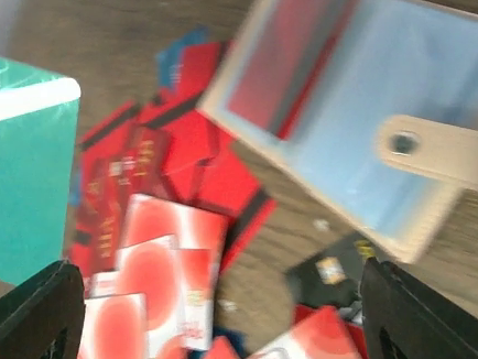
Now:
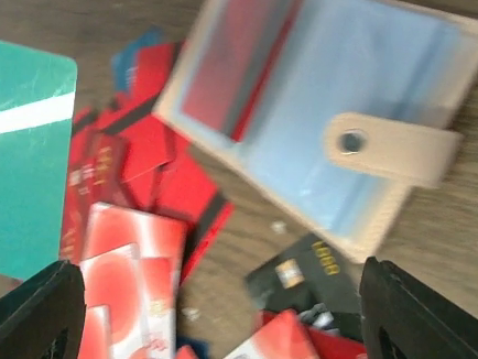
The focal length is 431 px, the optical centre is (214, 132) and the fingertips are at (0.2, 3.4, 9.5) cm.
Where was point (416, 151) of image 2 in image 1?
[469, 155]
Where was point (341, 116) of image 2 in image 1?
[393, 117]
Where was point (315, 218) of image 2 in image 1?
[360, 217]
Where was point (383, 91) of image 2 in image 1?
[437, 95]
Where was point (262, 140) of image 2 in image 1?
[309, 139]
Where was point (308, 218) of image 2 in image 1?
[353, 217]
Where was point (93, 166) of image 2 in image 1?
[133, 159]
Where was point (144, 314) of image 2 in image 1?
[181, 303]
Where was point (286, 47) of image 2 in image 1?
[337, 50]
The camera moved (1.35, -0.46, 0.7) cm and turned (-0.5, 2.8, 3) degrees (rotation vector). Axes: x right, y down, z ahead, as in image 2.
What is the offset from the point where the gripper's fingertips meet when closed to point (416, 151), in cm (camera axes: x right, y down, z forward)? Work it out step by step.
Match in image 1: (469, 155)
Lens distortion: small
Without the rotation = (469, 155) rotated by (0.5, -2.8, -3) degrees = (442, 138)
Parallax in x = 442 - 416 = 26 px
Pixels from centre = 442 - 214 = 228 px
Depth = (focal length × move right - pixels from centre × move ahead) / parallax = (431 × 1.35 - 228 × 0.7) / 26 = (581.85 - 159.6) / 26 = 422.25 / 26 = 16.2 cm
Right of the camera = (x - centre x) × depth / focal length = (416 - 214) × 16.2 / 431 = 7.6 cm
Down from the camera = (y - centre y) × depth / focal length = (151 - 132) × 16.2 / 431 = 0.7 cm
From the fingertips = (right, down, depth) - fingertips = (7.6, 0.7, 16.2) - (0.2, 3.4, 9.5) = (7.4, -2.7, 6.7) cm
If I closed now, would that point be between the fingertips? no
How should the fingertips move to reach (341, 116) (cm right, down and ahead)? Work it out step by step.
Match in image 1: (393, 117)
Lens distortion: small
Without the rotation = (393, 117) rotated by (0.5, -2.8, -3) degrees = (368, 105)
Parallax in x = 368 - 341 = 27 px
Pixels from centre = 368 - 214 = 154 px
Depth = (focal length × move right - pixels from centre × move ahead) / parallax = (431 × 1.35 - 154 × 0.7) / 27 = (581.85 - 107.8) / 27 = 474.05 / 27 = 17.6 cm
Right of the camera = (x - centre x) × depth / focal length = (341 - 214) × 17.6 / 431 = 5.2 cm
Down from the camera = (y - centre y) × depth / focal length = (116 - 132) × 17.6 / 431 = -0.7 cm
From the fingertips = (right, down, depth) - fingertips = (5.2, -0.7, 17.6) - (0.2, 3.4, 9.5) = (5.0, -4.1, 8.1) cm
If I closed now, would that point be between the fingertips? no
